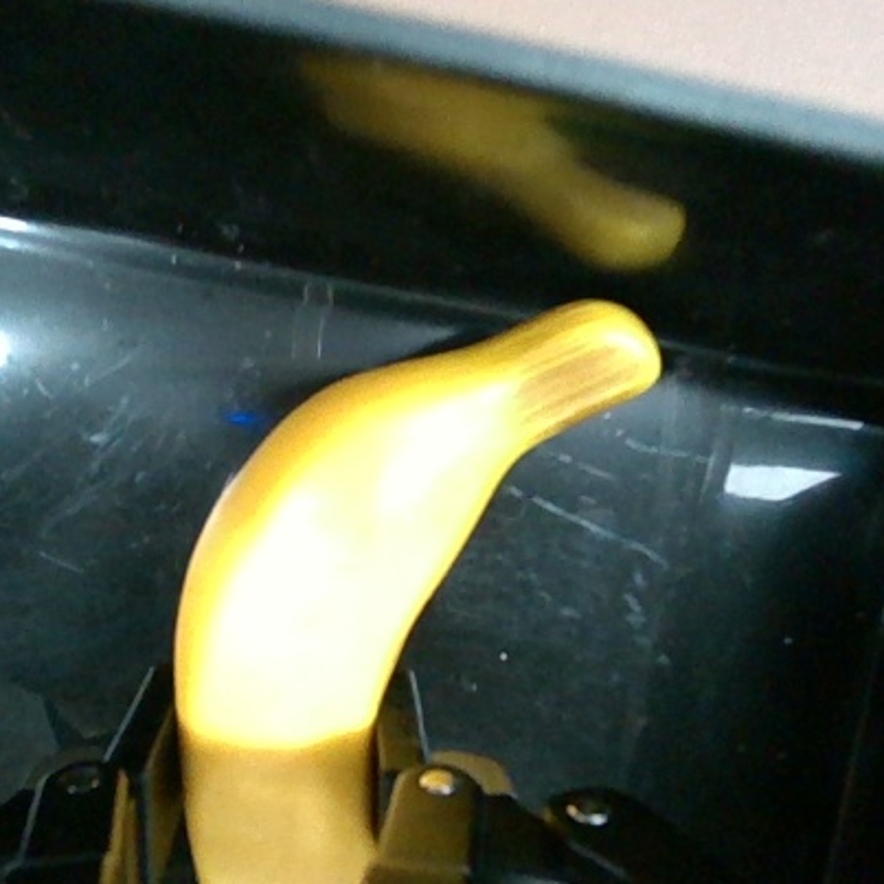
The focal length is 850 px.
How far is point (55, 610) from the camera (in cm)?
16.9
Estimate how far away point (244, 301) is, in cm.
16.7
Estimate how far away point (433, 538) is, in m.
0.14
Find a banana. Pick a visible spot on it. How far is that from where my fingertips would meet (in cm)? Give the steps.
Where the fingertips would meet: pixel (280, 749), depth ~ 16.4 cm
Banana: pixel (323, 549), depth ~ 13.2 cm
Forward = object depth - fingertip depth = 13.2 - 16.4 = -3.2 cm
Right of the fingertips ~ 0.9 cm
Down from the fingertips ~ -4.4 cm
Straight-line distance = sqrt(forward**2 + right**2 + down**2) = sqrt((-3.2)**2 + 0.9**2 + (-4.4)**2) = 5.5 cm
